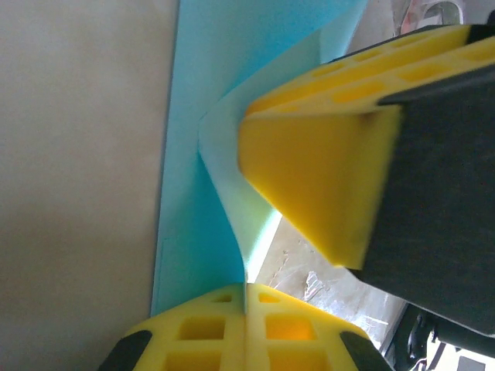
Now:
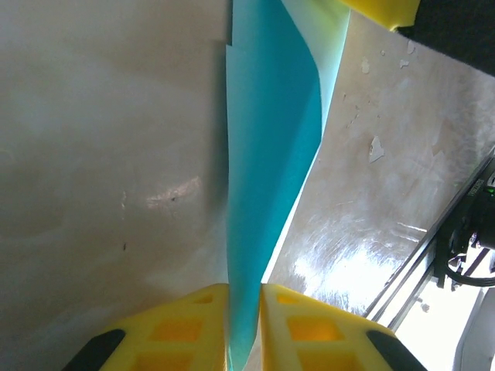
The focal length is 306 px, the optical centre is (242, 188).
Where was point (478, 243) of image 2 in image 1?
[437, 339]
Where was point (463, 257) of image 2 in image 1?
[424, 361]
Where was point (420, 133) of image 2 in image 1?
hidden
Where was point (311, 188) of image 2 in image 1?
hidden
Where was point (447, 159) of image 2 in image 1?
hidden
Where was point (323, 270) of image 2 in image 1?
out of view
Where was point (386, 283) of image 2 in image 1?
out of view
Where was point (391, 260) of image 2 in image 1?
out of view
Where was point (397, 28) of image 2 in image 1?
moved
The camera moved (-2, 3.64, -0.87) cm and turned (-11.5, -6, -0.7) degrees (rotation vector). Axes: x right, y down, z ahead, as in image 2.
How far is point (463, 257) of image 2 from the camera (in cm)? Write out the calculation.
Match in image 1: (424, 361)
Lens distortion: small
Corrected for the turn = (424, 361) rotated by (11.5, 6, 0.7) degrees = (449, 298)
Disparity in y = 298 - 257 = 41 px
Pixels from centre = 298 - 188 = 110 px
Depth = (focal length * move down - pixels from centre * move ahead) / disparity = (306 * 3.64 - 110 * (-0.87)) / 41 = (1113.84 - (-95.7)) / 41 = 1209.54 / 41 = 29.5 cm
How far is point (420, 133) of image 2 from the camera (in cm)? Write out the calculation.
Match in image 1: hidden, so can't triangulate
Depth ~ 19.0 cm
